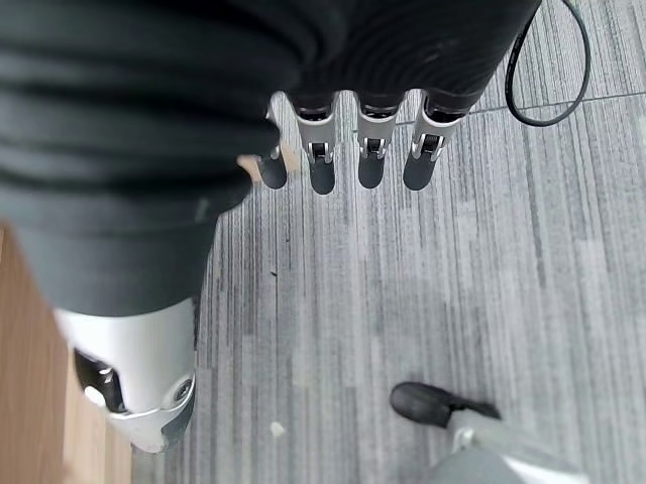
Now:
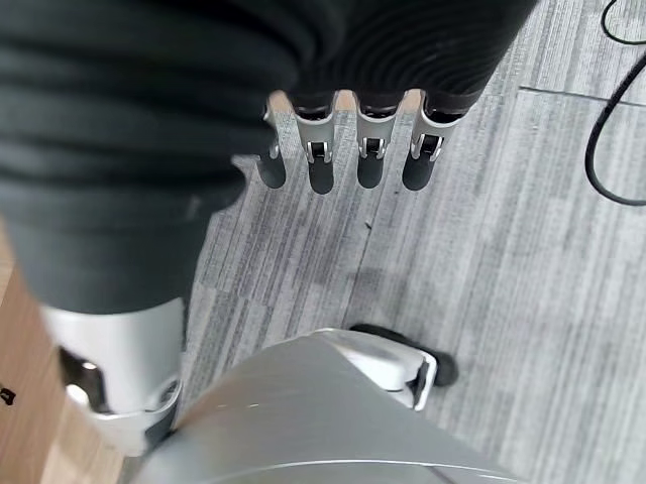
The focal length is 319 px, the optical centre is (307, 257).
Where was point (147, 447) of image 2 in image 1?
on the gripper
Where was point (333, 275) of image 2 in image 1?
[258, 323]
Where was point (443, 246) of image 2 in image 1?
[334, 272]
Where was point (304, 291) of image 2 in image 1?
[239, 345]
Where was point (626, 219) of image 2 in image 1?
[456, 209]
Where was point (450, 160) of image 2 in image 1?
[319, 203]
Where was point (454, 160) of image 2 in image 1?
[322, 202]
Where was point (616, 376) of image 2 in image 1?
[489, 334]
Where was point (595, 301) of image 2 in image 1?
[454, 280]
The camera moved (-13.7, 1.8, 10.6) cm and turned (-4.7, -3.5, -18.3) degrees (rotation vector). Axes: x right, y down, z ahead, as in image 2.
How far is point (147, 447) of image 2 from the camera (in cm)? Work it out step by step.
Match in image 1: it moves with the camera, so can't triangulate
Depth ≈ 9.5 cm
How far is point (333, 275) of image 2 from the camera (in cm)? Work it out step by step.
Match in image 1: (258, 323)
Lens distortion: small
Corrected for the turn = (258, 323) rotated by (4.7, 3.5, 18.3) degrees = (264, 281)
Parallax in x = 264 - 333 = -69 px
Pixels from centre = 264 - 307 = -43 px
Depth = (focal length · move right - pixels from centre · move ahead) / parallax = (319 · (-13.7) - (-43) · 10.6) / (-69) = (-4370.3 - (-455.8)) / (-69) = -3914.5 / (-69) = 56.7 cm
